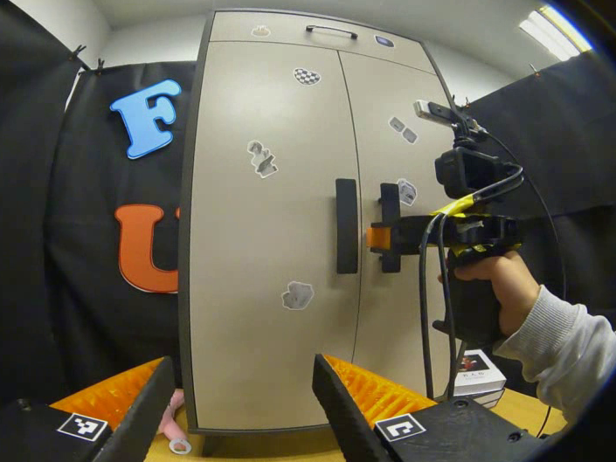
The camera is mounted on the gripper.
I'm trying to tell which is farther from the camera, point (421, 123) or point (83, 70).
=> point (83, 70)
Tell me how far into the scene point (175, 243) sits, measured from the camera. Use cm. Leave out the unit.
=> 66.5
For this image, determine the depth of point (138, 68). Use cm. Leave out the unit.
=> 65.7
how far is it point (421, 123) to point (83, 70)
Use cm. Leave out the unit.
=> 107.1
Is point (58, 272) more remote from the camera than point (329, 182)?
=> yes
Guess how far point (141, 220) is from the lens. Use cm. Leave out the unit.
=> 64.4
